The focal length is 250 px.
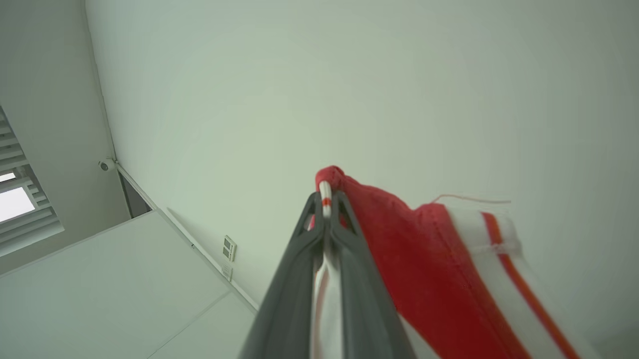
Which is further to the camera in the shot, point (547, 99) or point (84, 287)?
point (84, 287)

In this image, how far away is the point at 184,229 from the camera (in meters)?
1.335

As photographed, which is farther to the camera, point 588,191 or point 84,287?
point 84,287

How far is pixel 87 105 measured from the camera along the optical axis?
120.5 centimetres

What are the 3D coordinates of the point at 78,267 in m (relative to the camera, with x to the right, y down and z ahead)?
(-1.128, 0.424, 1.112)

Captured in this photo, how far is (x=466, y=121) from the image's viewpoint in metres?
0.462

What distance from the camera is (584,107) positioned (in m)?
0.369

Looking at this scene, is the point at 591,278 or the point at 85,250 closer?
the point at 591,278

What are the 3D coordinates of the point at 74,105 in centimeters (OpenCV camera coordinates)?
(-120.3, -35.5, 116.8)

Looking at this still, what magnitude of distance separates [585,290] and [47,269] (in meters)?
1.884

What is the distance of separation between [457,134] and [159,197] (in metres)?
1.477

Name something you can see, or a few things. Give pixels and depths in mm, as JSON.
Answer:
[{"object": "small round fixture", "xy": [105, 165], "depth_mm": 1416}, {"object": "switch plate", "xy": [229, 247], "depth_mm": 1126}, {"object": "pale wall", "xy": [349, 75], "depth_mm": 544}]

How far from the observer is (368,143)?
1.915ft

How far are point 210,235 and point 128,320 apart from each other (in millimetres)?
491

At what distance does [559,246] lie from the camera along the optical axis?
1.403ft

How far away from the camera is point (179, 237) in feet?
4.333

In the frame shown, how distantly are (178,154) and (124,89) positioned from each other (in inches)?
17.02

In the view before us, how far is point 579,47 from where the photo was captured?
34.5cm
